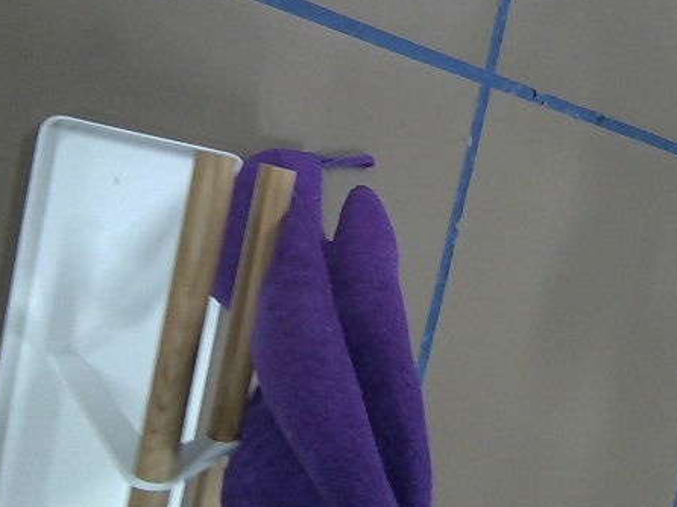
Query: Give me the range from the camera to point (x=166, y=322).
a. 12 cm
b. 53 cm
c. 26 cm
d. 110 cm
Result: c
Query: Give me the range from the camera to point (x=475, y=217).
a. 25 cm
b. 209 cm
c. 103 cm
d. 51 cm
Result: d
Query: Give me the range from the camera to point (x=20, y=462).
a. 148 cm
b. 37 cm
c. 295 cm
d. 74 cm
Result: b
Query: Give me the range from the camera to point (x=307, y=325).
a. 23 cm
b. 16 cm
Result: a
